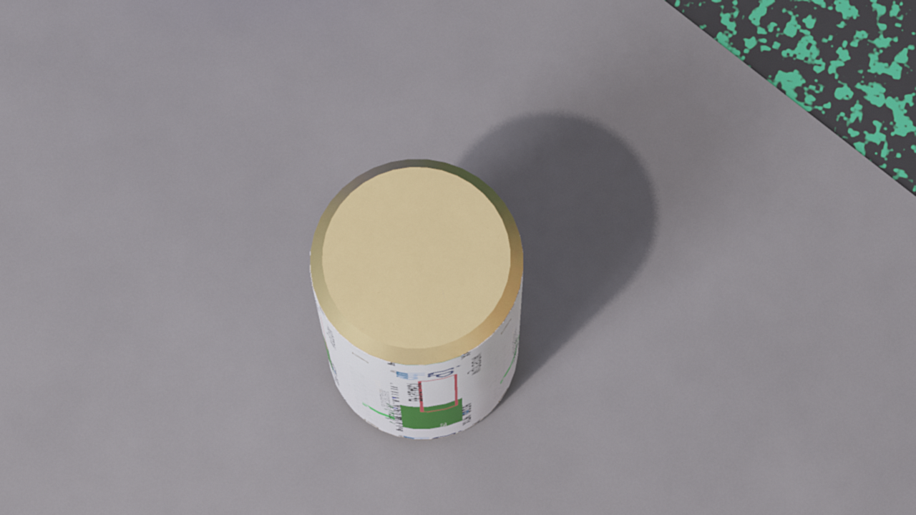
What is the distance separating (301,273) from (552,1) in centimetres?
13.5

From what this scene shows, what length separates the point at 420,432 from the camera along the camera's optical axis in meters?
0.954

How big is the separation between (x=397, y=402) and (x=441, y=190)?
0.272ft

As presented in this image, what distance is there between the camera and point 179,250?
989mm

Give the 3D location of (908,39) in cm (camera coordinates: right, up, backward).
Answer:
(16.3, 7.9, -101.0)

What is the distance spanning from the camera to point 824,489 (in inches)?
37.98

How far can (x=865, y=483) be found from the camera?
96.5 centimetres

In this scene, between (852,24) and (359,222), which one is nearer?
(359,222)

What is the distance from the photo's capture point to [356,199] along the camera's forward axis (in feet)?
2.841

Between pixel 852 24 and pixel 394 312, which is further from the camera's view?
pixel 852 24

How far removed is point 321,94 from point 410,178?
144mm

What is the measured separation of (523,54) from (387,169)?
0.498 ft

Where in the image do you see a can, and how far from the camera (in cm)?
(418, 296), 85.8 cm

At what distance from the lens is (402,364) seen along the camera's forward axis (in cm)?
85.7

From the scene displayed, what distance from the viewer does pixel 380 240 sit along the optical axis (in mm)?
862

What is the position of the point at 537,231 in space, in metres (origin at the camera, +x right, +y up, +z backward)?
(0.028, 0.009, -0.990)

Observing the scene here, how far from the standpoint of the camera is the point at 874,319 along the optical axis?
981 millimetres

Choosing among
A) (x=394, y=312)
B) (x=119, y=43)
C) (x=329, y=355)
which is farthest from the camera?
(x=119, y=43)
